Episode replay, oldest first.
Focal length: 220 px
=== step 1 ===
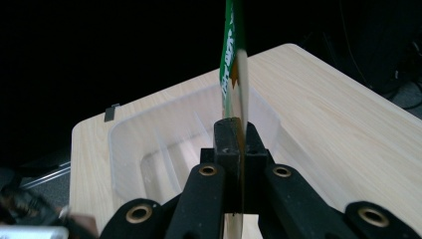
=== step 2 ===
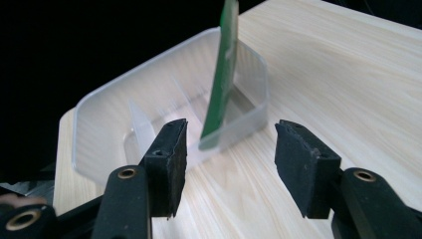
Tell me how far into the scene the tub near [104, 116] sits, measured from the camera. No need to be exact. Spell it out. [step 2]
thirty-three centimetres
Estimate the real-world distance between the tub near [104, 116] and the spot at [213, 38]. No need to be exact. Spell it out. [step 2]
twenty centimetres
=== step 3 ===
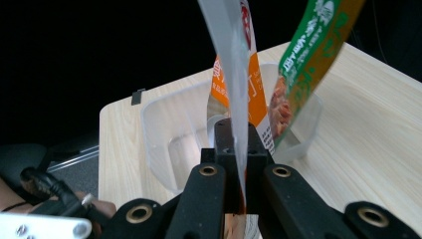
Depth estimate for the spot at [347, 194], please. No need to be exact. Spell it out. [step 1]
thirty-one centimetres
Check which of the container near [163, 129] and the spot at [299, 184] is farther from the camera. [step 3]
the container near [163, 129]
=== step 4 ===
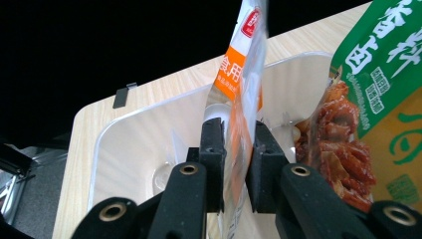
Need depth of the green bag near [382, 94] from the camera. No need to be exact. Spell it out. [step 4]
thirteen centimetres
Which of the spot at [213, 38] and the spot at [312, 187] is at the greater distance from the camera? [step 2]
the spot at [213, 38]
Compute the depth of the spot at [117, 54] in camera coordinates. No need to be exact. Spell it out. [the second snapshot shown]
eighty-nine centimetres
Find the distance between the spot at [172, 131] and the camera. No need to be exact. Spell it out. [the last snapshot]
twenty-four centimetres
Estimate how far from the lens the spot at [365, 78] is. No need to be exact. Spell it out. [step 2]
thirty centimetres
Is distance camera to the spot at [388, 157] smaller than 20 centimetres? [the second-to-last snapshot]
no
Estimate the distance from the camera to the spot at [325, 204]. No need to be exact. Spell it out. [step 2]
seven centimetres
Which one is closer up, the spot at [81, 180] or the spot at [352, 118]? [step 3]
the spot at [352, 118]
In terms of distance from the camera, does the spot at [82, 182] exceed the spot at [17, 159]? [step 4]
no
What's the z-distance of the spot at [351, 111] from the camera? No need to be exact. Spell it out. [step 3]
thirty-eight centimetres
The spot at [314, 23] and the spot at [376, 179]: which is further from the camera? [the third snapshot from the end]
the spot at [314, 23]
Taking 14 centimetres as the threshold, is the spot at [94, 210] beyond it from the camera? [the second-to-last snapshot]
yes
